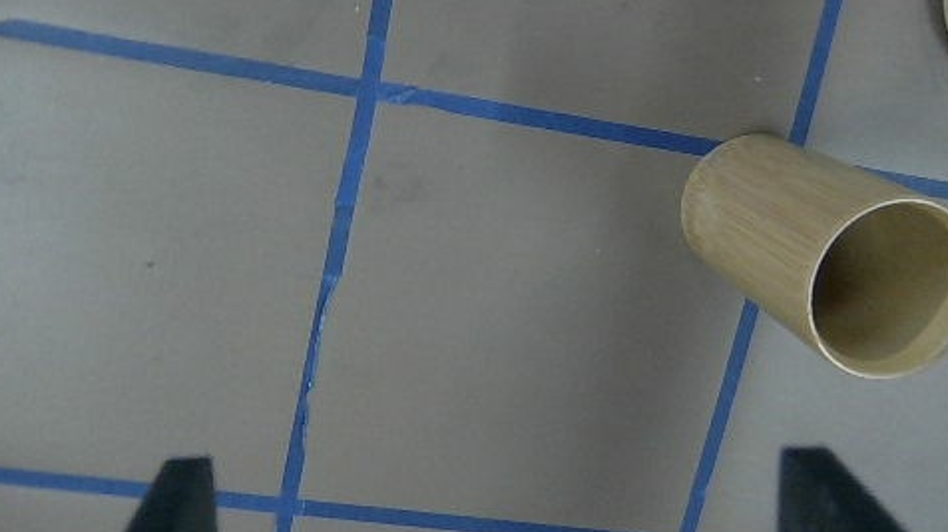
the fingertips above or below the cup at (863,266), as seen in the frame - Below.
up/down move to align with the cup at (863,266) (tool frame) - 3.6 cm down.
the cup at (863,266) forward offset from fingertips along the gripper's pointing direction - 28.6 cm.
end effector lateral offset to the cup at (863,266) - 20.0 cm right.
